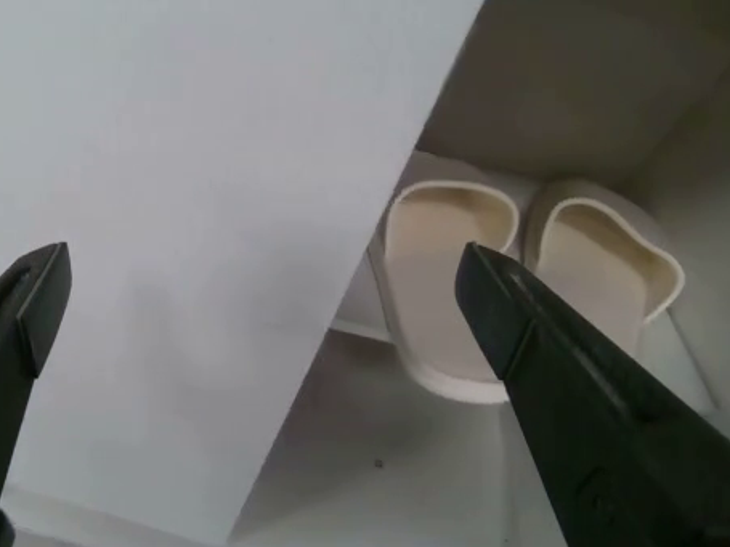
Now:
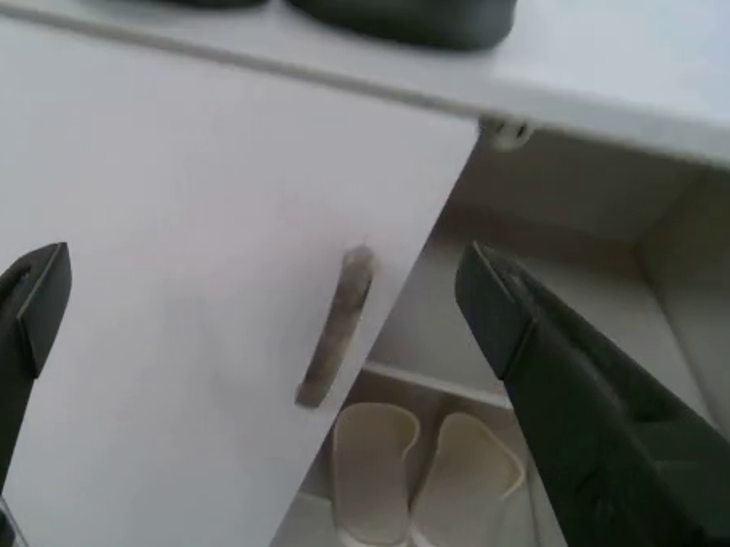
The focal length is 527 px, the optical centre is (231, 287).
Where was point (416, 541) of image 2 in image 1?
hidden
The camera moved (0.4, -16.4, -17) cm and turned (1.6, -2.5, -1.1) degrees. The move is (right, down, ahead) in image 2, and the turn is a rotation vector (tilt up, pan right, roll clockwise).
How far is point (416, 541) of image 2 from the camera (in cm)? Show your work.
Match in image 1: hidden, so can't triangulate
Depth ≈ 45.7 cm
